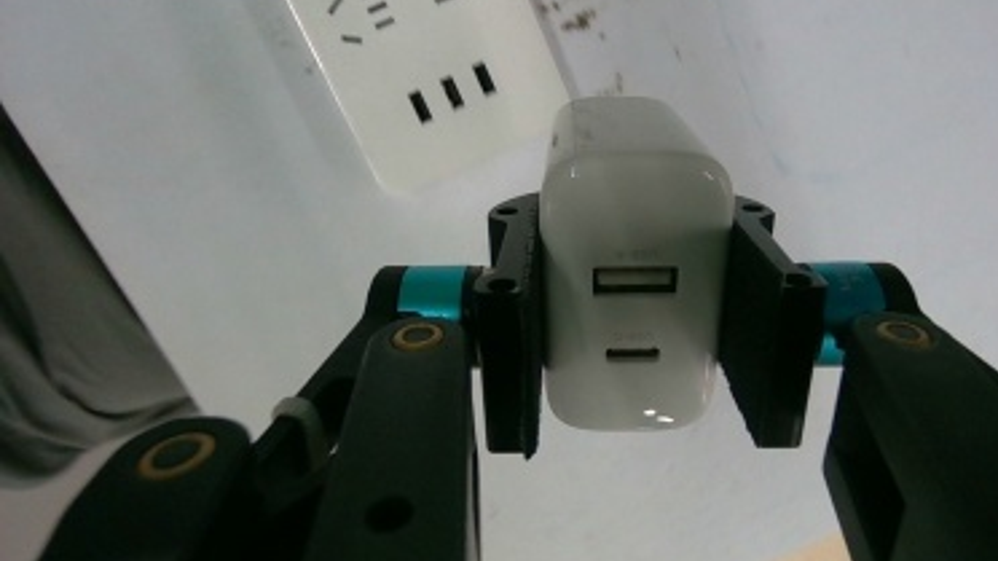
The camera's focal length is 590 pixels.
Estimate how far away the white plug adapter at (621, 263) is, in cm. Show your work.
Real span ≈ 3.0 cm
Edges: (545, 263), (725, 263)
Span in pixels = 725 - 545 = 180 px
Depth = focal length · real span / span in pixels = 590 · 3.0 / 180 = 9.8 cm
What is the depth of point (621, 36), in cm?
26.7
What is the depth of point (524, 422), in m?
0.09
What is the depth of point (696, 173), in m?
0.09
